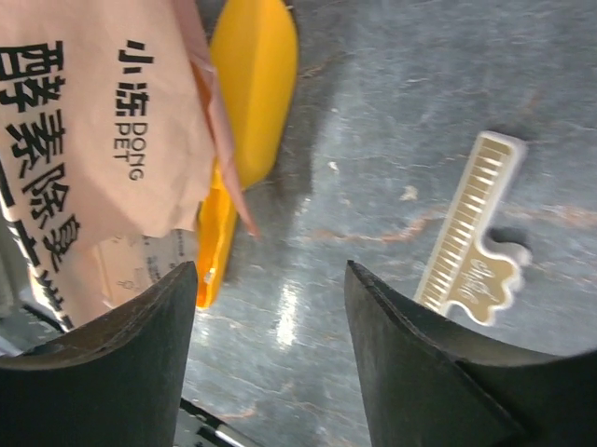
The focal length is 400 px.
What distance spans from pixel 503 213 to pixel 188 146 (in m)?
0.17

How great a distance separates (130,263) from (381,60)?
185 millimetres

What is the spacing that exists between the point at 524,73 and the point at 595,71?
0.084ft

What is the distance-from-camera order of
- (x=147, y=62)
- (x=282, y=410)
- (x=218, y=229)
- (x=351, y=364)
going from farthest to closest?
(x=282, y=410), (x=351, y=364), (x=218, y=229), (x=147, y=62)

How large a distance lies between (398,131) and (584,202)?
9.3 cm

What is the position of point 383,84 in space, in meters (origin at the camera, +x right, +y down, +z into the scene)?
(0.044, -0.073, 0.213)

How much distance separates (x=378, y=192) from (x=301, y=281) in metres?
0.10

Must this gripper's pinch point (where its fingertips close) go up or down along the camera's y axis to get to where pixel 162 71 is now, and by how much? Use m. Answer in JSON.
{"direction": "up", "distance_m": 0.081}

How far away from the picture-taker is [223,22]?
21.6 cm

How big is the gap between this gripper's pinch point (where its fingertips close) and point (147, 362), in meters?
0.07

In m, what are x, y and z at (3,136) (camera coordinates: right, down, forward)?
(-0.099, -0.029, 0.128)

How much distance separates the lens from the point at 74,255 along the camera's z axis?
0.19m

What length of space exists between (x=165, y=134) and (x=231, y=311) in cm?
20.6

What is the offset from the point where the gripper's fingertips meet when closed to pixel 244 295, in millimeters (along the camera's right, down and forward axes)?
(-34, 42, 184)

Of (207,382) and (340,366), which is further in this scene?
(207,382)

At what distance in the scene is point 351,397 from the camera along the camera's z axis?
32.6cm

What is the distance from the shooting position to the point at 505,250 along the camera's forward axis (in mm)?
214

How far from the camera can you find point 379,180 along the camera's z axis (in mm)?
237

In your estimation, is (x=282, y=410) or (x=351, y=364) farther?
(x=282, y=410)

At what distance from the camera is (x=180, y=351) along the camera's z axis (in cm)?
11.9

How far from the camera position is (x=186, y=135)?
190 mm

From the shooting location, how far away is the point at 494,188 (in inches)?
8.08

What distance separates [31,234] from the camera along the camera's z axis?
0.15 metres

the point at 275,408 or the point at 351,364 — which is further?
the point at 275,408

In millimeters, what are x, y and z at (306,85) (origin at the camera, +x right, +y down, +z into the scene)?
(4, -80, 232)

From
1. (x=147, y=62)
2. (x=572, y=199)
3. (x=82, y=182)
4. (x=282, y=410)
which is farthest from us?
(x=282, y=410)

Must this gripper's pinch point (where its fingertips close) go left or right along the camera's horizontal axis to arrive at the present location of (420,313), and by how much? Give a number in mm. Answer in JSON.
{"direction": "right", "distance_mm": 40}
